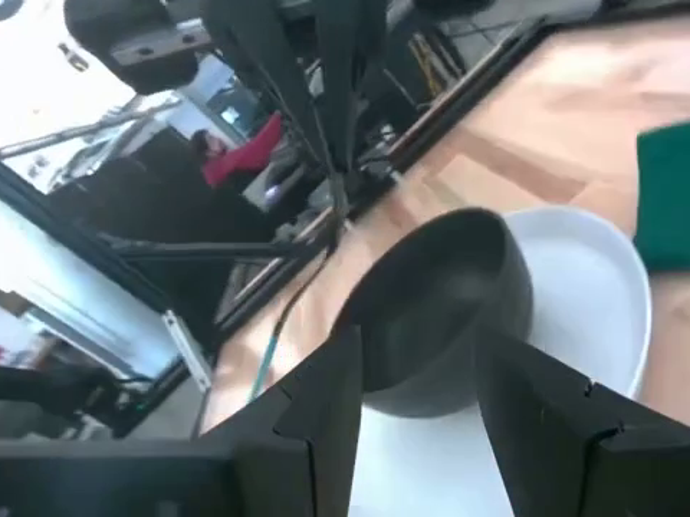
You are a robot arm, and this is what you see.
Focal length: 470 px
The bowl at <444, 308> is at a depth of 361 mm.
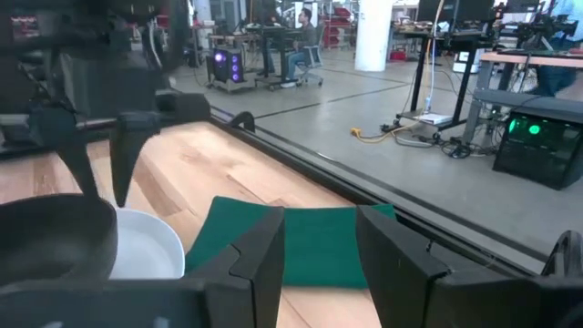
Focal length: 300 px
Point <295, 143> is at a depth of 2739 mm.
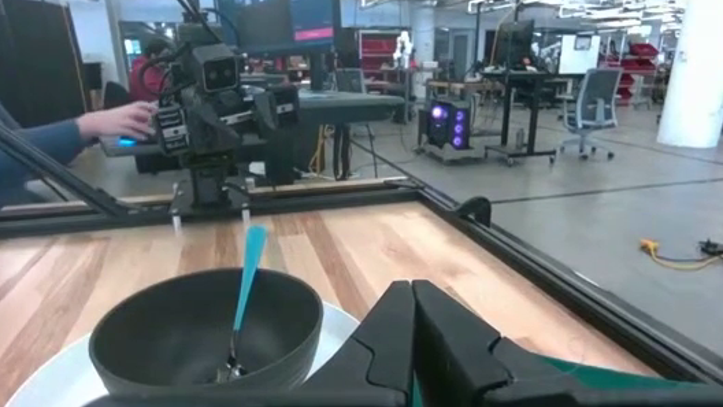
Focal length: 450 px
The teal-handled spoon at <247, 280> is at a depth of 354 mm.
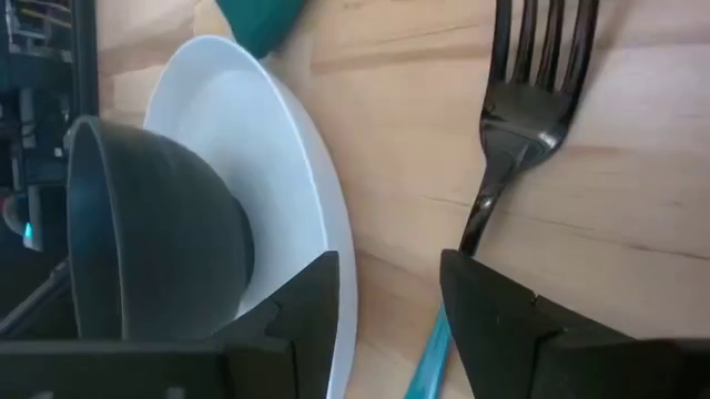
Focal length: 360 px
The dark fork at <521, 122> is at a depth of 99 mm.
